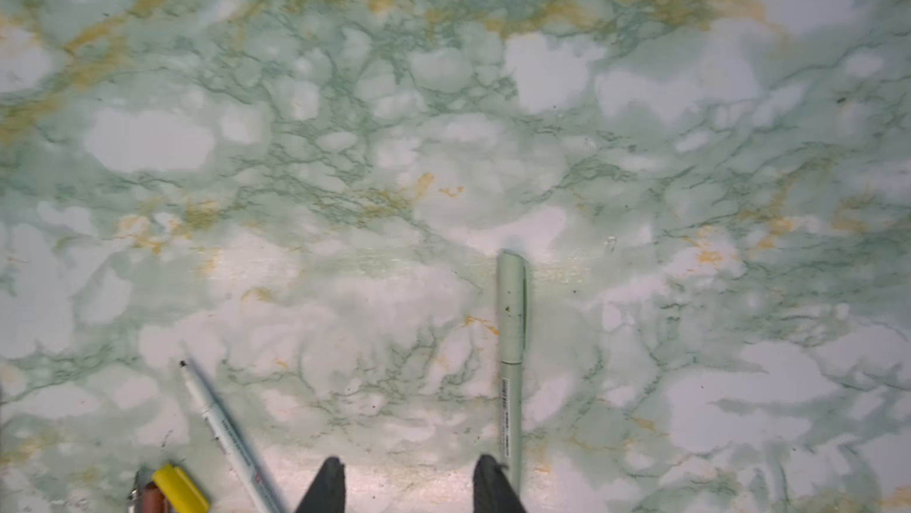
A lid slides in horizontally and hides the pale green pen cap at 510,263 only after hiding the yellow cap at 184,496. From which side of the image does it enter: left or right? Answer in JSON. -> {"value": "left"}
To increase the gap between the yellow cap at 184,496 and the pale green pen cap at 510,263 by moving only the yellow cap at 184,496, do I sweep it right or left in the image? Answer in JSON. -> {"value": "left"}
